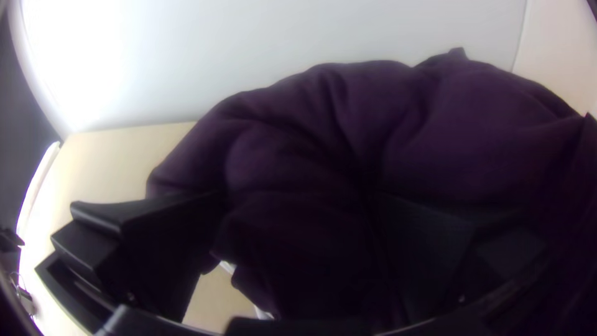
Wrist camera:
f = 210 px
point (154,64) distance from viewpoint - 41 cm
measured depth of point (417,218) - 6 cm
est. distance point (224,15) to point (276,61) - 14 cm
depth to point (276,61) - 41 cm
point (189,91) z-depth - 34 cm
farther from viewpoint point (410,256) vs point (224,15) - point (224,15)
